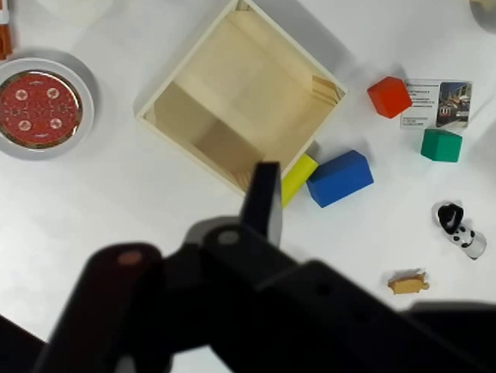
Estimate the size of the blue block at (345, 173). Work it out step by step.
Real size ≈ 6.4 cm
Endpoints: (309, 192), (367, 163)
Size in the image = √((367 - 309)² + (192 - 163)²) = 65 px
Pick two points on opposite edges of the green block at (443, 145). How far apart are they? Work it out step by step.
Real size ≈ 3.9 cm
Endpoints: (423, 142), (460, 149)
Size in the image = √((460 - 423)² + (149 - 142)²) = 38 px
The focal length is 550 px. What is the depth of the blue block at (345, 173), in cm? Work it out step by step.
Depth = focal length × real size / size in the image = 550 × 6.4 / 65 = 54.2 cm
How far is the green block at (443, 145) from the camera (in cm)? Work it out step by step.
Depth = focal length × real size / size in the image = 550 × 3.9 / 38 = 56.4 cm
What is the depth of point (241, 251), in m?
0.11
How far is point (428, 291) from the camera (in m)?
0.64
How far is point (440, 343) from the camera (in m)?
0.08
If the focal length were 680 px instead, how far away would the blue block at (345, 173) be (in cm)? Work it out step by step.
Depth = focal length × real size / size in the image = 680 × 6.4 / 65 = 67.0 cm
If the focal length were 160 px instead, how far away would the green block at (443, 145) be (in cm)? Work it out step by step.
Depth = focal length × real size / size in the image = 160 × 3.9 / 38 = 16.4 cm
